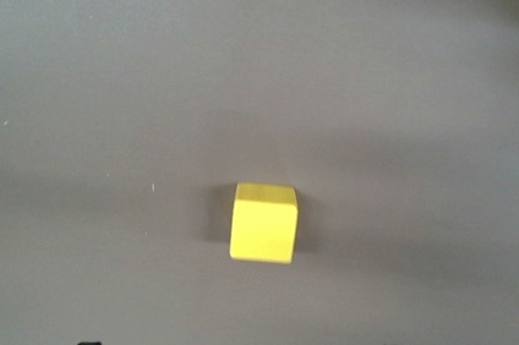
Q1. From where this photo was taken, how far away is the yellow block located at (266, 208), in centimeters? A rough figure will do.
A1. 37 cm from the camera.

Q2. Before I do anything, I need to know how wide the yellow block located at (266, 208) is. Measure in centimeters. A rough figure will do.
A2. It measures about 5 cm.

